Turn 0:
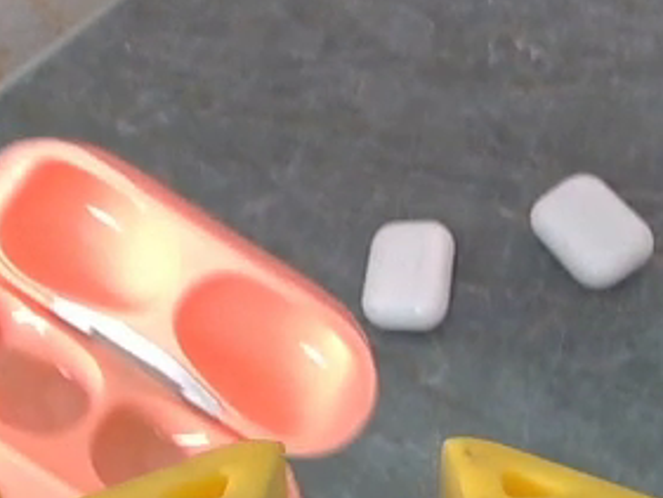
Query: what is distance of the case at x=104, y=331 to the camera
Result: 12.8cm
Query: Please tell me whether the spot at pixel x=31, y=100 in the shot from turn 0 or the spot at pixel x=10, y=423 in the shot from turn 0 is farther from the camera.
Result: the spot at pixel x=31, y=100 in the shot from turn 0
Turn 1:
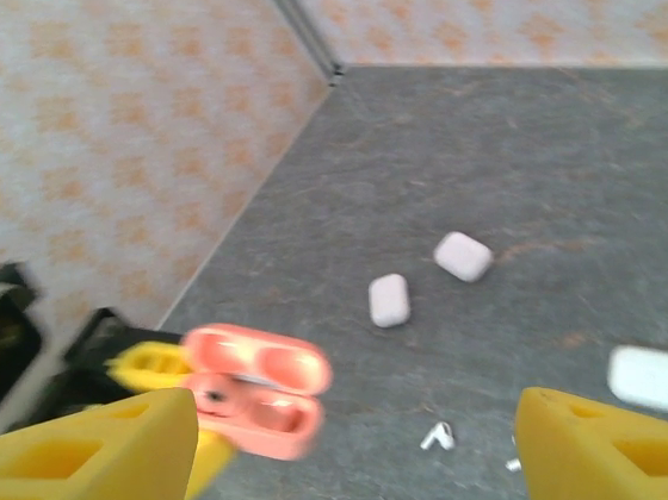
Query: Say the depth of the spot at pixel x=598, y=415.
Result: 7.6cm
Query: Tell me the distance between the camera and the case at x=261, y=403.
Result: 19.7cm
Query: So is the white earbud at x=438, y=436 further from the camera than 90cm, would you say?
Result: no
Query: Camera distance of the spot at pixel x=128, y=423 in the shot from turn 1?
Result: 7.6cm
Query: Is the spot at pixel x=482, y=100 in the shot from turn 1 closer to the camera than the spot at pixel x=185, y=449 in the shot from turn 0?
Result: no
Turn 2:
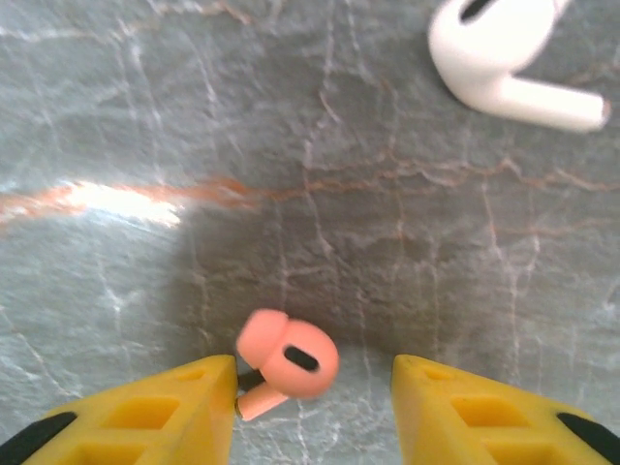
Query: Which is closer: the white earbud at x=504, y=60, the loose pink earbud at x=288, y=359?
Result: the white earbud
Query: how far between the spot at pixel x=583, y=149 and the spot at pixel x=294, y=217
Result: 5.6cm
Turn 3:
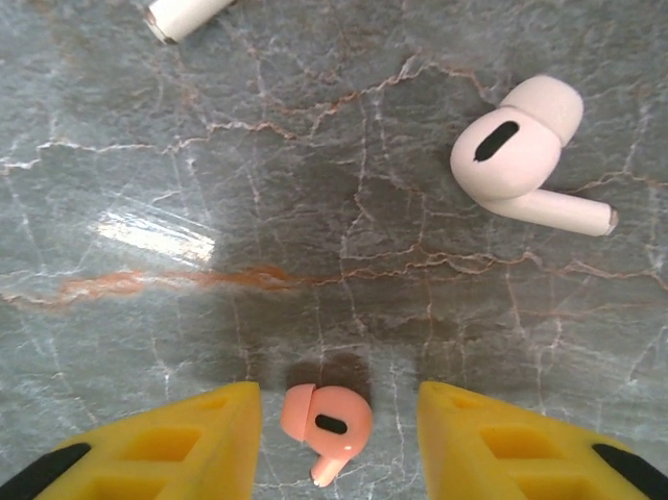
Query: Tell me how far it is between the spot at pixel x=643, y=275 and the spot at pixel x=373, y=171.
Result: 5.9cm
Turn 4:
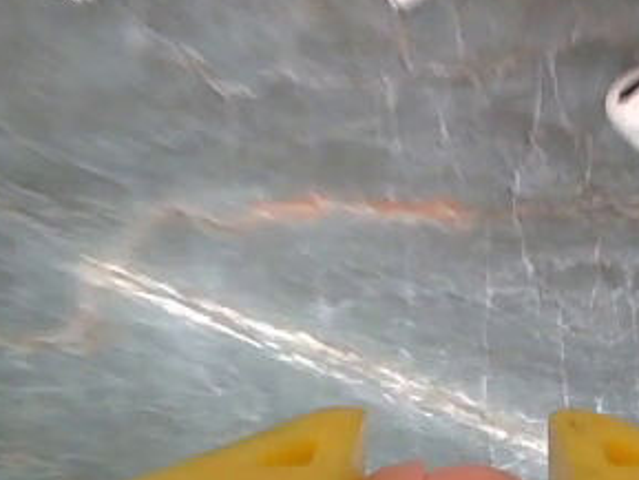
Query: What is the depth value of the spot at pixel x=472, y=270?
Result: 19.8cm
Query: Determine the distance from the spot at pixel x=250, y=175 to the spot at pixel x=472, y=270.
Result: 5.7cm
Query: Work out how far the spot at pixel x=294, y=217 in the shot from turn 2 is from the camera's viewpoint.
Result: 7.6cm
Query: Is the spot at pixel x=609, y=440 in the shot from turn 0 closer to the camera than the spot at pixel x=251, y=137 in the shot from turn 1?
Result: yes
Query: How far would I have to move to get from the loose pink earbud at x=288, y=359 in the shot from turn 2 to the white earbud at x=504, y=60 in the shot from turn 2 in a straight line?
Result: 6.6cm
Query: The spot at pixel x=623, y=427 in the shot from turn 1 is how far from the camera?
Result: 7.1cm
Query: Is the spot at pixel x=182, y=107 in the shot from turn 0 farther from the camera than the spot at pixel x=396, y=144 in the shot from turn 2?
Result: yes
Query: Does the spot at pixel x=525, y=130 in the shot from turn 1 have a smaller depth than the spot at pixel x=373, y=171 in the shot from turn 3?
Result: no
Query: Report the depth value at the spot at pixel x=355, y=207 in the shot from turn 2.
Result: 7.5cm
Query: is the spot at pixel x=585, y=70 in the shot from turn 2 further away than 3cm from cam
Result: yes
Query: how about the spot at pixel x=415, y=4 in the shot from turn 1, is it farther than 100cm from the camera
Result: no
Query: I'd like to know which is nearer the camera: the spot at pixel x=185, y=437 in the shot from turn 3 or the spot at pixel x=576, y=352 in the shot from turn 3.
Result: the spot at pixel x=185, y=437 in the shot from turn 3
